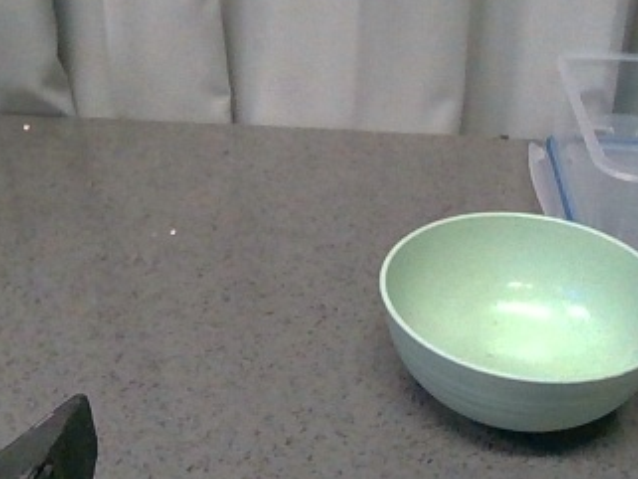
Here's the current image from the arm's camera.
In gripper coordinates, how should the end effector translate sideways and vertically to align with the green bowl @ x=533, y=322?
9.5 centimeters right and 18.1 centimeters down
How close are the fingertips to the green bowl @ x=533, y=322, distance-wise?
approximately 33.6 centimeters
